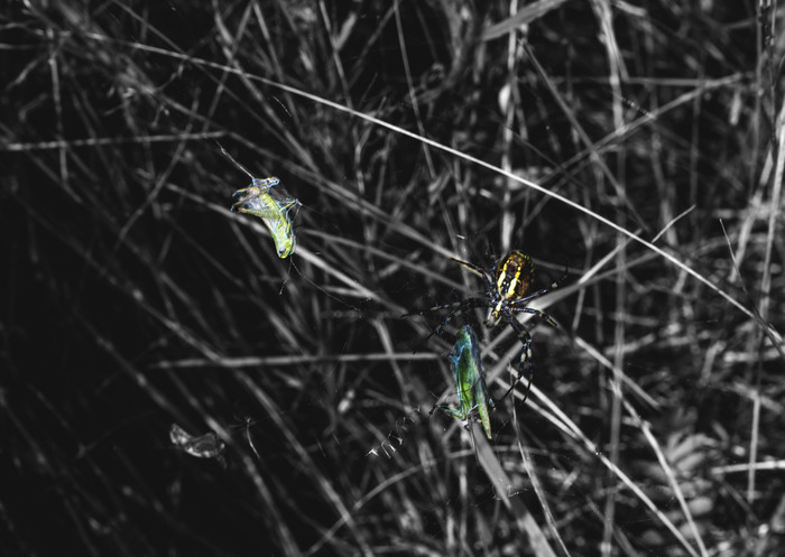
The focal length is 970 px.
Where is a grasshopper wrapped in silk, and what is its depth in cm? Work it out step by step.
Location: (469, 381)
Edge pixels: (462, 326), (489, 438)
Apparent span = sqrt((489 - 462)^2 + (438 - 326)^2) = 115 px
Actual span ≈ 3.1 cm
Distance from the camera = focal length * actual span / apparent span = 970 * 3.1 / 115 = 26.1 cm
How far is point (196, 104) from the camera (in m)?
0.297
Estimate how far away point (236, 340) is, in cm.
33.1
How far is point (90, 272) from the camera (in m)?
0.333
